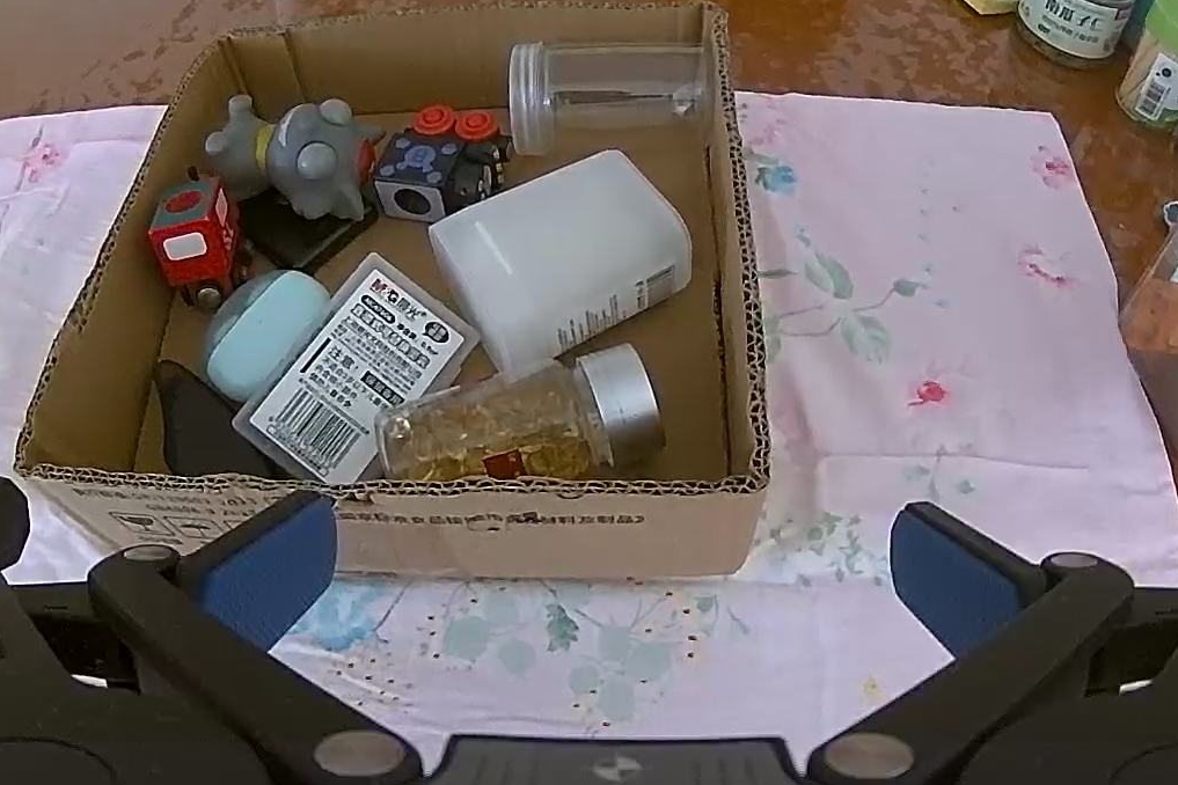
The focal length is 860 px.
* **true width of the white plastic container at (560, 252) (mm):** 87
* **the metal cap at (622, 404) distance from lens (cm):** 28
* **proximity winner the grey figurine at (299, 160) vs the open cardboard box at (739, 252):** open cardboard box
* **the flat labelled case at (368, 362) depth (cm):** 31
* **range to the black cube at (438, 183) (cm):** 36
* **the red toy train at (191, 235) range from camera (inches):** 12
